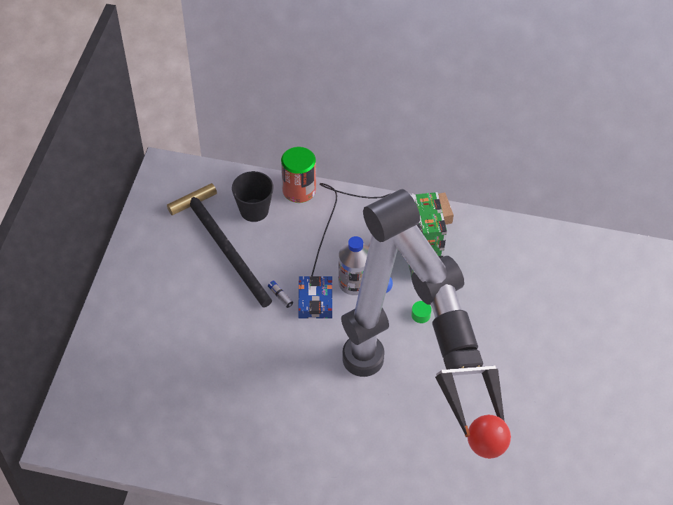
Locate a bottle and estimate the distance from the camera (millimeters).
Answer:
(352, 265), 2396 millimeters

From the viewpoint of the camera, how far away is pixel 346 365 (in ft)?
7.74

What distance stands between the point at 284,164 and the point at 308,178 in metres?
0.06

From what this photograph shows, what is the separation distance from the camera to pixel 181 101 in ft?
13.01

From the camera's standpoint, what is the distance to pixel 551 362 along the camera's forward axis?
238.8 cm

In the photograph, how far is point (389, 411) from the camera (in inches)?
91.44

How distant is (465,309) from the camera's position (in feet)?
8.07

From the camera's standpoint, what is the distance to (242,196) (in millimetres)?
2594

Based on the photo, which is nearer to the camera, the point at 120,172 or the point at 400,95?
the point at 120,172

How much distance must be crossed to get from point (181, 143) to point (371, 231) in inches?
80.05

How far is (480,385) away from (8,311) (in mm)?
913

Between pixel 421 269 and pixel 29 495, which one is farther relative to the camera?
pixel 29 495

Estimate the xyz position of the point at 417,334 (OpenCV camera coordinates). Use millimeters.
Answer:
(164, 167, 2424)

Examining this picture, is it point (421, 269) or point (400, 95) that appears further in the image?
point (400, 95)

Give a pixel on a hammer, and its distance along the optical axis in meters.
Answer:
(219,238), 2.529 meters

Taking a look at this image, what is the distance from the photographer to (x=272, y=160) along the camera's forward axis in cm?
319.7

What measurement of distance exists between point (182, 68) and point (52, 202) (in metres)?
1.90

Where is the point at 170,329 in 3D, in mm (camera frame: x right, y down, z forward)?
(-337, 156, 2426)

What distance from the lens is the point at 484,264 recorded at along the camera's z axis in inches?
99.45
